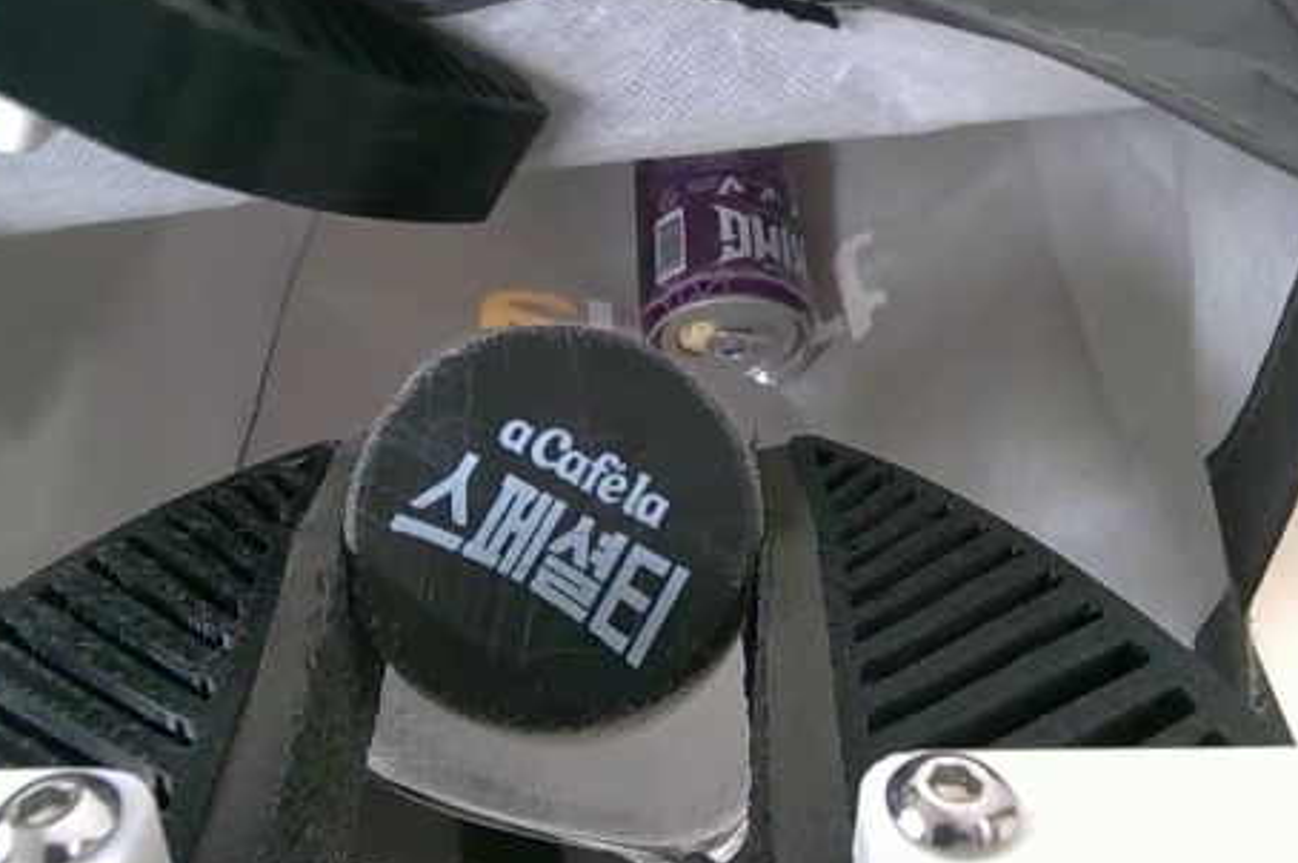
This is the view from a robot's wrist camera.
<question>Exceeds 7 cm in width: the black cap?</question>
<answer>nope</answer>
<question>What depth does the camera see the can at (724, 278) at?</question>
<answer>35.4 cm</answer>
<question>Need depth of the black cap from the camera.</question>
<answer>10.0 cm</answer>
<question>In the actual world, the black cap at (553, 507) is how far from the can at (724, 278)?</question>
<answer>26.1 cm</answer>
